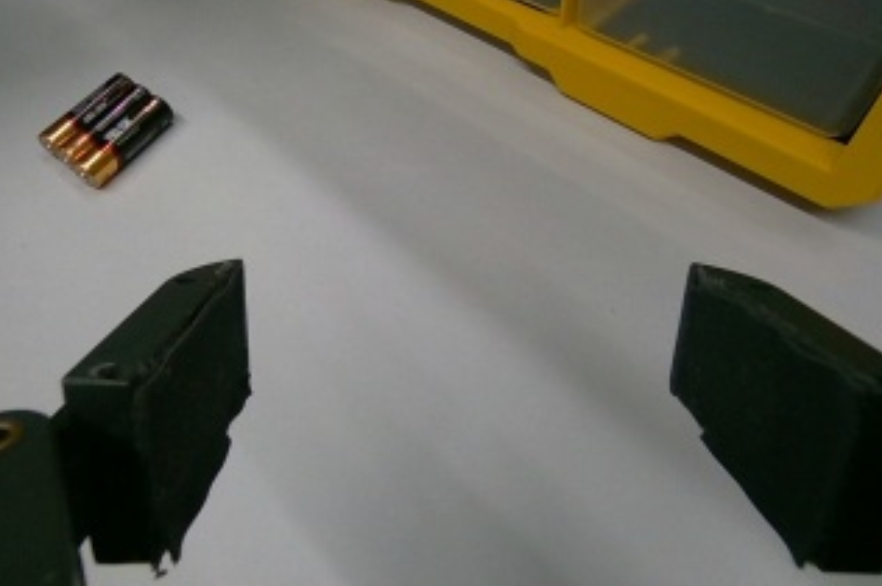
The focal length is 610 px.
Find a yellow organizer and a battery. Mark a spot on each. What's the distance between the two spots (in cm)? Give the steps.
Yellow organizer: at (760, 34), depth ≈ 21.1 cm
Battery: at (143, 118), depth ≈ 26.8 cm
Gap in the image plane ≈ 24.0 cm
Depth gap = 26.8 − 21.1 = 5.7 cm
Straight-line distance = √(gap in the image plane² + depth gap²) = √(24.0² + 5.7²) = 24.7 cm
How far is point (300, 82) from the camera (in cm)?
29.6
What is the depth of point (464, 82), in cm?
28.5
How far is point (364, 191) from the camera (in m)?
0.25
